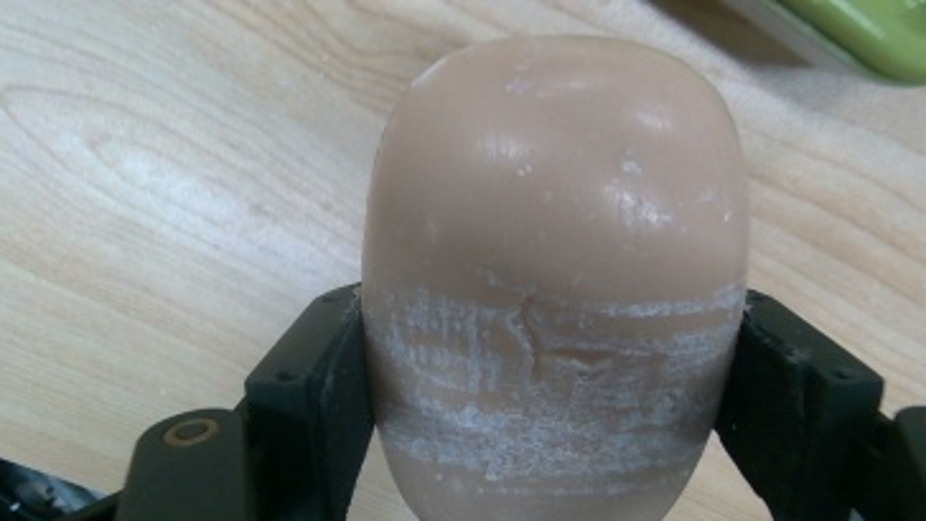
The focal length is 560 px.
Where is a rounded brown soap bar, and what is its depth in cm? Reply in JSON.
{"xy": [555, 247], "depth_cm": 6.8}
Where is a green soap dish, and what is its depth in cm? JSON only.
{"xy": [914, 41], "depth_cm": 9.6}
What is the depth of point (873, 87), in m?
0.134
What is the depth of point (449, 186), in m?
0.067
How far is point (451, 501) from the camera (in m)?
0.085
